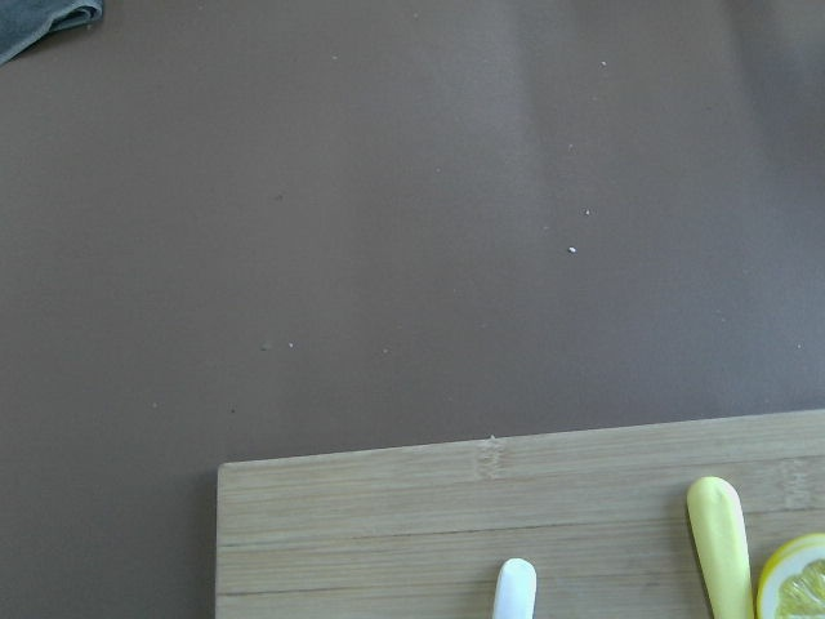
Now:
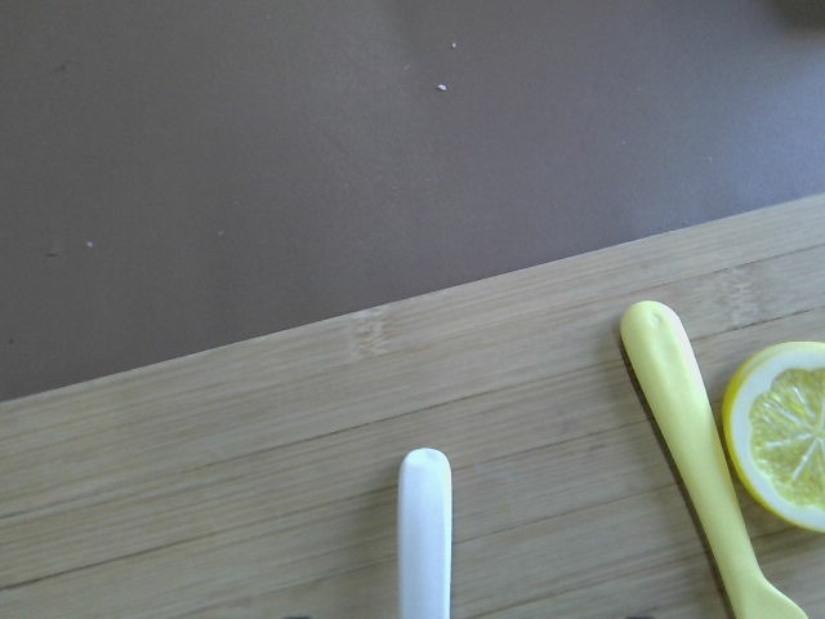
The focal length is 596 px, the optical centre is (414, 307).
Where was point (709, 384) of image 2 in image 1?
[753, 553]
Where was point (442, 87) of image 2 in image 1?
[573, 249]
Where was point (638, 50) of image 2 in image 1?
[751, 235]
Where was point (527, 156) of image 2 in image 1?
[636, 321]
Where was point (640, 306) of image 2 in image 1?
[706, 481]
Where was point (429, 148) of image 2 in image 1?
[555, 303]
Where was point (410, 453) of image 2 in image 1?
[508, 560]
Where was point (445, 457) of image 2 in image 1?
[533, 568]
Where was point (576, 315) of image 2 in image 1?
[654, 475]
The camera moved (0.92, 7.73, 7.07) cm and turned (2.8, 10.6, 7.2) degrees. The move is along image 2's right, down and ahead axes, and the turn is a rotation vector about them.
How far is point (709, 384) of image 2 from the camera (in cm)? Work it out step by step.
Match in image 1: (753, 553)
Lens distortion: small
Corrected for the turn = (753, 553) rotated by (-2.8, -10.6, -7.2) degrees = (652, 530)
Shift in y = 530 - 384 = 146 px
Pixels from centre = 530 - 307 = 223 px
Depth = (focal length × move down - pixels from centre × move ahead) / shift = (596 × 7.73 - 223 × 7.07) / 146 = (4607.08 - 1576.61) / 146 = 3030.47 / 146 = 20.8 cm
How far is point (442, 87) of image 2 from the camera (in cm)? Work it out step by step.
Match in image 1: (573, 249)
Lens distortion: small
Corrected for the turn = (573, 249) rotated by (-2.8, -10.6, -7.2) degrees = (453, 268)
Shift in y = 268 - 87 = 181 px
Pixels from centre = 268 - 307 = -39 px
Depth = (focal length × move down - pixels from centre × move ahead) / shift = (596 × 7.73 - (-39) × 7.07) / 181 = (4607.08 - (-275.73)) / 181 = 4882.81 / 181 = 27.0 cm
